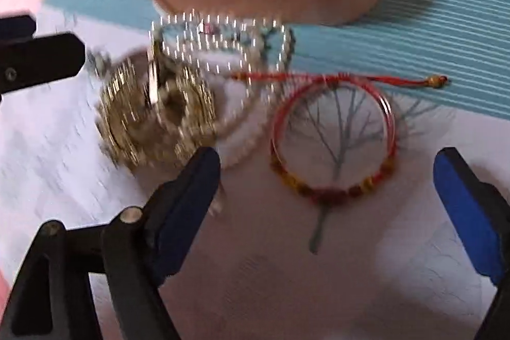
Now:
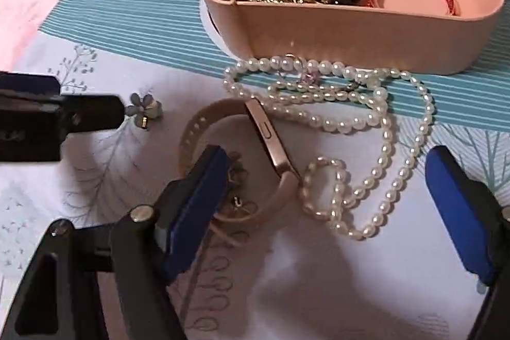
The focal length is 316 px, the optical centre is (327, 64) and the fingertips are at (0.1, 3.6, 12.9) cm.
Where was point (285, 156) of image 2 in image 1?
[161, 95]
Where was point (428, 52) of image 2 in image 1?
[302, 4]
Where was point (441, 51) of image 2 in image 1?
[311, 2]
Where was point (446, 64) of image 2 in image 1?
[320, 14]
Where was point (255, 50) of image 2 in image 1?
[172, 8]
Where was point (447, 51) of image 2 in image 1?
[316, 2]
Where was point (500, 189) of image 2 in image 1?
[355, 150]
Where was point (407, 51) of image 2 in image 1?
[286, 4]
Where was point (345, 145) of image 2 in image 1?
[220, 88]
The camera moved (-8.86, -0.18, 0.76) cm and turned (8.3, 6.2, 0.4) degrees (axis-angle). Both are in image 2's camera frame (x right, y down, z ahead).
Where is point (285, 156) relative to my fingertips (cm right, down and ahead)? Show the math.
Same point in image 1: (161, 95)
Lens distortion: too large to triangulate
Depth ≈ 13.0 cm
Right of the camera = (x − centre x) × depth / focal length = (285 − 327) × 13.0 / 316 = -1.7 cm
Down from the camera = (y − centre y) × depth / focal length = (156 − 64) × 13.0 / 316 = 3.8 cm
Offset = (right, down, depth) − fingertips = (-1.7, 3.8, 13.0) − (0.1, 3.6, 12.9) = (-1.8, 0.2, 0.1) cm
If I closed now, would that point be between the fingertips? yes
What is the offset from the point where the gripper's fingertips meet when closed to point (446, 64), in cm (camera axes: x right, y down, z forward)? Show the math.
Same point in image 1: (320, 14)
Lens distortion: small
Corrected for the turn = (320, 14) rotated by (-8.3, -6.2, -0.4) degrees = (286, 60)
Shift in x = 286 − 446 = -160 px
Pixels from centre = 286 − 327 = -41 px
Depth = (focal length × move right − pixels from centre × move ahead) / shift = (316 × (-8.86) − (-41) × 0.76) / (-160) = (-2799.76 − (-31.16)) / (-160) = -2768.6 / (-160) = 17.3 cm
Right of the camera ≈ 6.9 cm
Down from the camera ≈ 0.0 cm
Offset = (right, down, depth) − fingertips = (6.9, 0.0, 17.3) − (0.1, 3.6, 12.9) = (6.8, -3.6, 4.4) cm
If I closed now, would that point be between the fingertips? no
